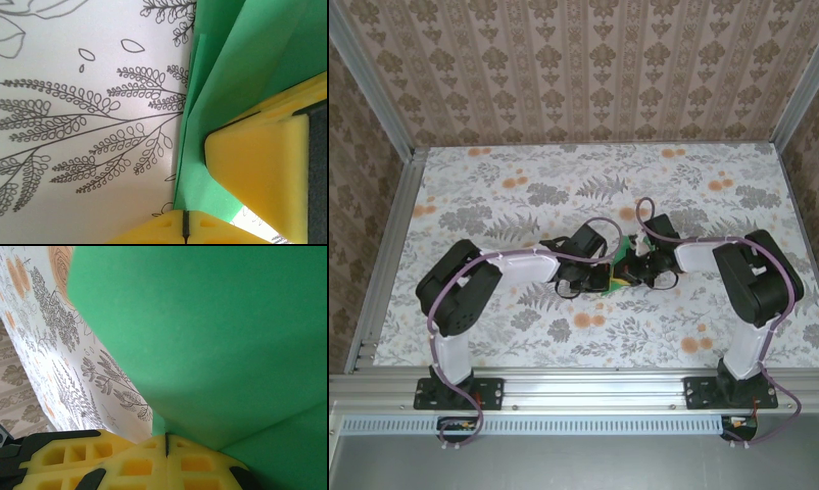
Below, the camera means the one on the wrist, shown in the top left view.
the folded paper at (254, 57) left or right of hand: Right.
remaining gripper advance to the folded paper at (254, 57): 0.021 meters.
